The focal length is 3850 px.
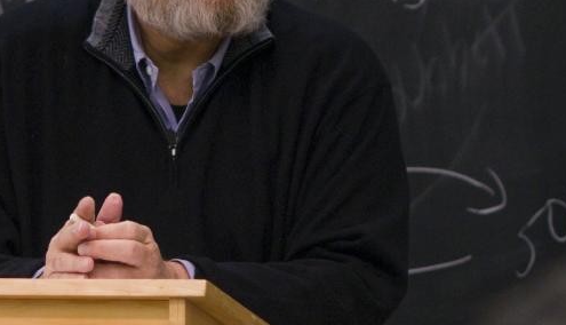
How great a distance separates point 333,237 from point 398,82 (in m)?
3.14

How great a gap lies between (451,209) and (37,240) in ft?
9.44

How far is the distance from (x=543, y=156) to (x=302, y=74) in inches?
107

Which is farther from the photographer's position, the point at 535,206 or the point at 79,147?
the point at 535,206

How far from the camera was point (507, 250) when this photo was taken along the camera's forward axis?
868 cm

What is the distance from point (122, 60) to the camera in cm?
607

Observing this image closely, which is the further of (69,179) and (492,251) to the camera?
(492,251)

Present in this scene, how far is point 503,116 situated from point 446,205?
0.24 m

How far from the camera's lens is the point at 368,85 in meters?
5.99

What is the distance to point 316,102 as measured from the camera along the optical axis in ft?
19.5

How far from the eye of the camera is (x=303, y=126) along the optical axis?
5901 mm

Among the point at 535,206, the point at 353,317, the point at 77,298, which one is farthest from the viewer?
the point at 535,206

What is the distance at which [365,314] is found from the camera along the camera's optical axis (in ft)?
18.2

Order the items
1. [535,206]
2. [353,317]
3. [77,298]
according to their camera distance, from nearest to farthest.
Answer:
1. [77,298]
2. [353,317]
3. [535,206]

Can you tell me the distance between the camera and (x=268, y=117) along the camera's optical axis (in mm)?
5918

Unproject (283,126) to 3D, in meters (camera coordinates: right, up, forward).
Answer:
(0.00, 0.06, 5.91)

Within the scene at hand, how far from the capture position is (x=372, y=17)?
28.8ft

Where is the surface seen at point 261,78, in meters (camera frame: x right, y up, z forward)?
(-0.03, 0.13, 6.02)

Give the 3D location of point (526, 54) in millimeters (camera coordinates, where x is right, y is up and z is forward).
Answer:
(551, 245, 8695)

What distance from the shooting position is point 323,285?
5.41 m

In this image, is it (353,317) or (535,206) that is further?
(535,206)

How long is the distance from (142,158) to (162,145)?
4cm

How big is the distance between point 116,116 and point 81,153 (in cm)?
8
